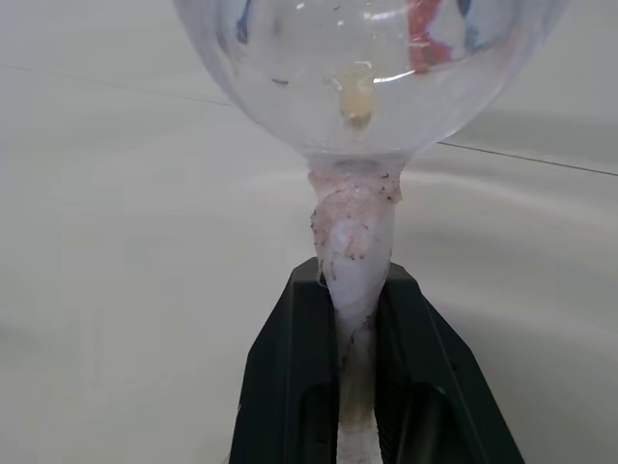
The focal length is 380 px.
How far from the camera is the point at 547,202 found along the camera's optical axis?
0.166 metres

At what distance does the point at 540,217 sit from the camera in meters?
0.162

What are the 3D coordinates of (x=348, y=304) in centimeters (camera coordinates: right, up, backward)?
(0.8, -1.3, -7.0)

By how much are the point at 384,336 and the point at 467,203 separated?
11.9cm

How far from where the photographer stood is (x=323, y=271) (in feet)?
0.234

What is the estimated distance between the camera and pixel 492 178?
174mm

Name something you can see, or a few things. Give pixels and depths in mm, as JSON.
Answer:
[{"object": "stem", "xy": [352, 280], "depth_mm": 68}]

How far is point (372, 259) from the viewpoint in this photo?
0.222 ft

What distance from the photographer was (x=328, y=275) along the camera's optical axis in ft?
0.230

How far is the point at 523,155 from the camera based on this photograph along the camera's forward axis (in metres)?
0.179

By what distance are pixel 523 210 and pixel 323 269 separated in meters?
0.132

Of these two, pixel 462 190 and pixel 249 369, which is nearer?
pixel 249 369

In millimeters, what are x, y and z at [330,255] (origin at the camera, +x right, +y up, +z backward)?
(5, -4, -69)

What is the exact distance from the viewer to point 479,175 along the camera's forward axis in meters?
0.174

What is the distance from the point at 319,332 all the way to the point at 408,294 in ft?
0.066

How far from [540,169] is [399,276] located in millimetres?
140
